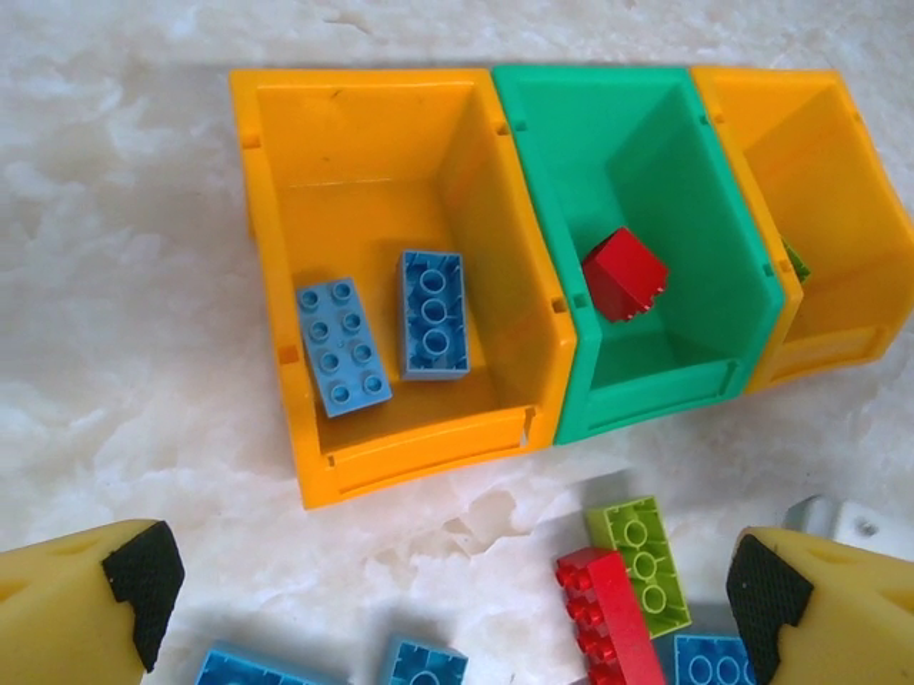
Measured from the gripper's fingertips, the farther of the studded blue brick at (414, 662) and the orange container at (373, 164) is the orange container.
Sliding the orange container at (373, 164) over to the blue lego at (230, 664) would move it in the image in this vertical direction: down.
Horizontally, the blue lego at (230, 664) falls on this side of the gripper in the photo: left
